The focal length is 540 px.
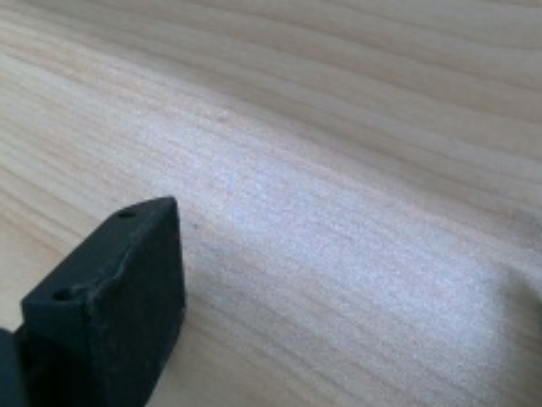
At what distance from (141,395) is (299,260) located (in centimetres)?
4.5

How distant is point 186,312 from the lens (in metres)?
0.106

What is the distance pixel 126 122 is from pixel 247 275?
0.162 feet

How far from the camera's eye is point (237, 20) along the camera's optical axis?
0.145 metres

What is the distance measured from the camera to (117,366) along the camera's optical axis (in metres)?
0.067

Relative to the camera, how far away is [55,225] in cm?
11.8

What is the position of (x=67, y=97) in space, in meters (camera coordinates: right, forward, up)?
(-0.049, 0.135, 0.026)

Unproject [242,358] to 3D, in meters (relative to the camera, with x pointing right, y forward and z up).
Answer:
(-0.005, 0.101, -0.029)

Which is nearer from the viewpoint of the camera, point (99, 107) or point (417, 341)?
point (417, 341)

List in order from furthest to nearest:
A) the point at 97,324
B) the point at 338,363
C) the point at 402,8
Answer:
the point at 402,8, the point at 338,363, the point at 97,324

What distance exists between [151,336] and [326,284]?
40 mm

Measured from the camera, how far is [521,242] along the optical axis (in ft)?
0.352

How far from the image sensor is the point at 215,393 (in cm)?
9.8

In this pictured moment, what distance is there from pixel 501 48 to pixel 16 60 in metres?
0.124

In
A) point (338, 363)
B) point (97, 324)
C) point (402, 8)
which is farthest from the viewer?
point (402, 8)

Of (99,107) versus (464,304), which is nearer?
(464,304)

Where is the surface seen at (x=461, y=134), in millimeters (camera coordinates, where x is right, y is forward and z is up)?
(45, 122, 16)

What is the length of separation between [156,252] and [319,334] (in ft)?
0.123

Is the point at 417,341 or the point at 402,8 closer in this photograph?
the point at 417,341

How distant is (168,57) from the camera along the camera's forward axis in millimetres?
140

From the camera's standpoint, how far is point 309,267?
4.27 inches

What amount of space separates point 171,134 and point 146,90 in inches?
0.61

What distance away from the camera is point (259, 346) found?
10.1cm
